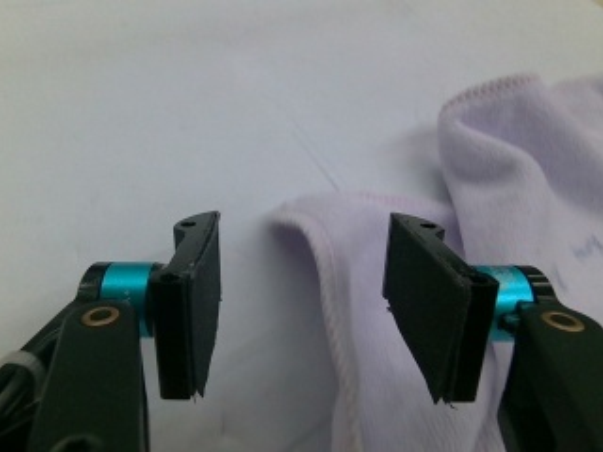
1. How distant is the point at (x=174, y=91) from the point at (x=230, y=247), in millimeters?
Approx. 77 millimeters
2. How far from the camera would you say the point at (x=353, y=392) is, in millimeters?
Approx. 96 millimeters
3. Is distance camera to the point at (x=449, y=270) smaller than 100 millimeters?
Yep
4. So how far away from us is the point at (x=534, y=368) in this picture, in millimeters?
Approx. 65 millimeters
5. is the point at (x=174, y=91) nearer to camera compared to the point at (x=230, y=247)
Nope
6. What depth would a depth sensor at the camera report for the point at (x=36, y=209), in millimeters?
Approx. 121 millimeters
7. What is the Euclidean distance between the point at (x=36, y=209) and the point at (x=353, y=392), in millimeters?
Approx. 108 millimeters
